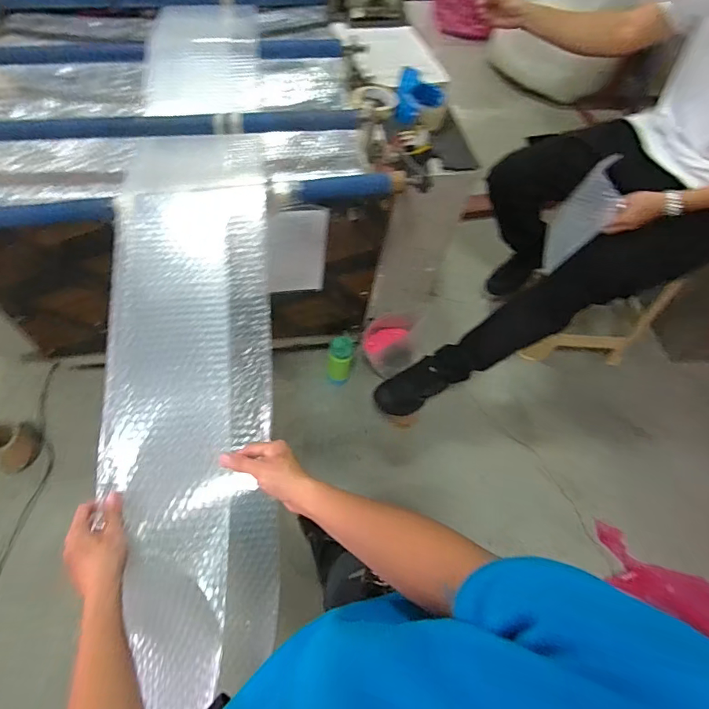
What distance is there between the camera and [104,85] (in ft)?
3.149

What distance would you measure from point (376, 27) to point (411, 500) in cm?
137.2

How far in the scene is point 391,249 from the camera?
1.169 m

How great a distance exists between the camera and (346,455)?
1.387 meters

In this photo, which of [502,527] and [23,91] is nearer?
[23,91]

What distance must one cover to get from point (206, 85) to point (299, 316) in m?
0.625

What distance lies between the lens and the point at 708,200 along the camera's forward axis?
1005mm

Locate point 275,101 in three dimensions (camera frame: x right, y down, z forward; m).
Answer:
(-0.179, -0.566, 0.928)

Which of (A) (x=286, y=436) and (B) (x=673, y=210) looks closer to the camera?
(B) (x=673, y=210)

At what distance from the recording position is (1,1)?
3.124ft

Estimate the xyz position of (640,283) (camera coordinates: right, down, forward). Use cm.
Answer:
(71.5, -18.7, 116.9)

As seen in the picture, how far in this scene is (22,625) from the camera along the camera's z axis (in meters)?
1.118

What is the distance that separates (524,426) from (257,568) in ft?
3.844

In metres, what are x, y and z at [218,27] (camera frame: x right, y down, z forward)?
(-0.324, -0.779, 0.962)

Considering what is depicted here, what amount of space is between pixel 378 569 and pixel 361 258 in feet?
2.551

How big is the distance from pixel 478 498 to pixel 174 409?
104.9 centimetres

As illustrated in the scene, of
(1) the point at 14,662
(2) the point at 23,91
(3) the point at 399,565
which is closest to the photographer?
(3) the point at 399,565

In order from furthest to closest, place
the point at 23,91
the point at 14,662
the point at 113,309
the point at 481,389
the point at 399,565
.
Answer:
the point at 481,389, the point at 14,662, the point at 23,91, the point at 113,309, the point at 399,565

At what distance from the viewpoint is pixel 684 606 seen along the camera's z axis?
4.361 ft

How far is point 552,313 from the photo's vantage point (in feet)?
3.910

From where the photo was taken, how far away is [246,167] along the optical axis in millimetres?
810

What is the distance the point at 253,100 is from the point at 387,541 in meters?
0.887
